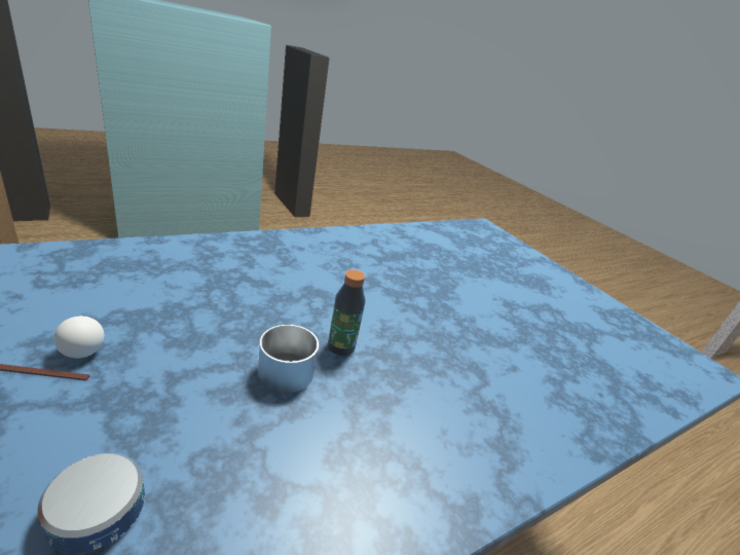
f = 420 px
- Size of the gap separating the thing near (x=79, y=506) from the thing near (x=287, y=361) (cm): 18.8
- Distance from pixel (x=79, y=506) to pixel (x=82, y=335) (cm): 24.1
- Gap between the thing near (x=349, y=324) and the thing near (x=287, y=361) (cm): 4.6
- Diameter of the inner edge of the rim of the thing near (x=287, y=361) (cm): 7.9
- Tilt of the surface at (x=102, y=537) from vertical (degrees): 0
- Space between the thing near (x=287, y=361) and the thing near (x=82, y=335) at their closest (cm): 21.3
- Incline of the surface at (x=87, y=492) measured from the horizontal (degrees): 0
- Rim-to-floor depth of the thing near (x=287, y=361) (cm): 5.5
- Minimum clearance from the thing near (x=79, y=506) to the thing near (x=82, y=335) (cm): 17.7
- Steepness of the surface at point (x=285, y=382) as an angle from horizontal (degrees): 90
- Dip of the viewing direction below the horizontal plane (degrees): 30
